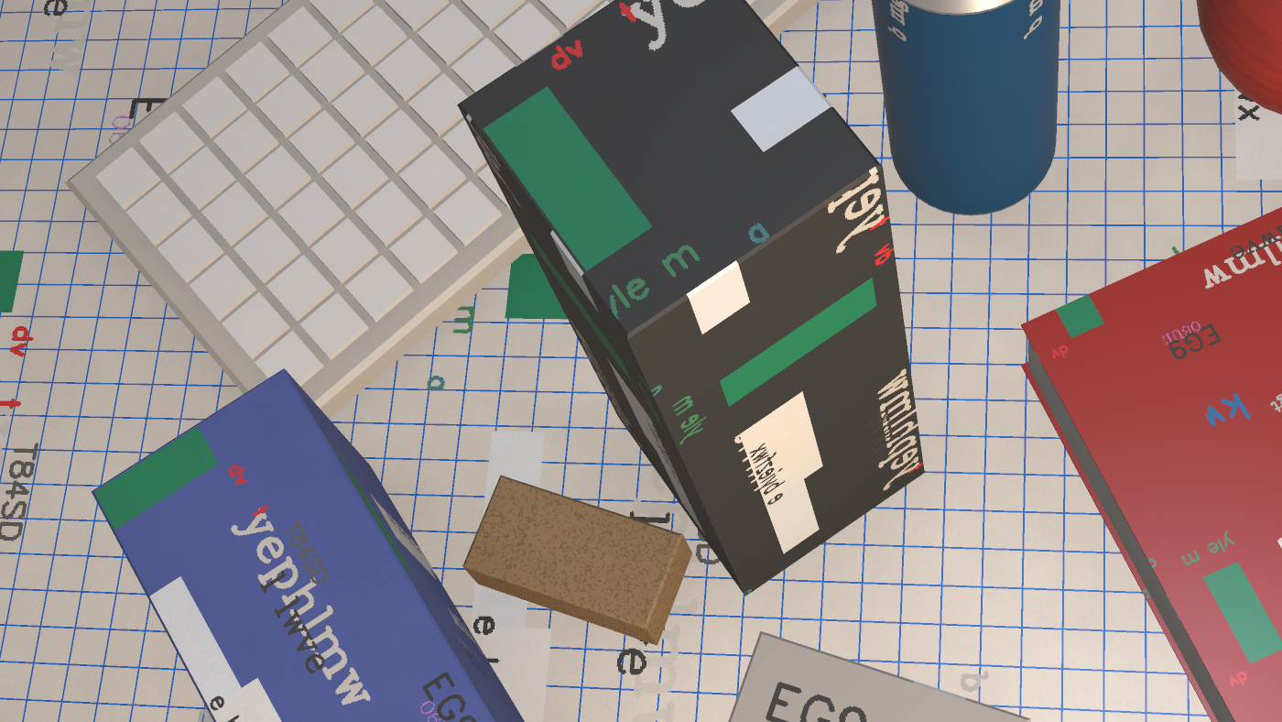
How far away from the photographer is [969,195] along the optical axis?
66.7 cm

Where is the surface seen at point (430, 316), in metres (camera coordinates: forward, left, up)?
(0.692, 0.068, 0.014)

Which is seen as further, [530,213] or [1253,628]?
[1253,628]

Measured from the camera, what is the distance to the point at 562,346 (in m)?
0.692

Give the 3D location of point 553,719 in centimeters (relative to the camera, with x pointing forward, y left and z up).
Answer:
(64.7, 2.7, -10.9)

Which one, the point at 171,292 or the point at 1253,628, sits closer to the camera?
the point at 1253,628

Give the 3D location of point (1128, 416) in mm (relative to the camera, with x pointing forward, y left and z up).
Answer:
(616, -141, -16)

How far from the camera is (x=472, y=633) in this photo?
26.04 inches

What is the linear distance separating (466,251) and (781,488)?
0.158m

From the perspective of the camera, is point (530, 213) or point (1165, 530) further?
point (1165, 530)

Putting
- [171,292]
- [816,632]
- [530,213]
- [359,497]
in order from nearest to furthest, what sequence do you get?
[530,213] → [359,497] → [816,632] → [171,292]

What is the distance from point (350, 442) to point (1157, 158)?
276 millimetres

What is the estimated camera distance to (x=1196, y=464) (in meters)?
0.608

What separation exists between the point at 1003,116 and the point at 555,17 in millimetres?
174

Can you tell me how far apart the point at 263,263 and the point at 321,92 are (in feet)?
0.211

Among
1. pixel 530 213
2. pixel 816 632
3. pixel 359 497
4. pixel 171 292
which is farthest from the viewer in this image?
pixel 171 292

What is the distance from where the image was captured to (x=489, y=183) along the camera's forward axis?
69.9cm

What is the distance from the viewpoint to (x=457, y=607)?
26.19 inches

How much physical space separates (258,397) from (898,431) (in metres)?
0.183

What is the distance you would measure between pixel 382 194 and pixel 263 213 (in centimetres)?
4.1

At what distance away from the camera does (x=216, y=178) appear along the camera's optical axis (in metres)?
0.717

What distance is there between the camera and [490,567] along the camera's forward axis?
25.40 inches

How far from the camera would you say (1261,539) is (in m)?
0.597
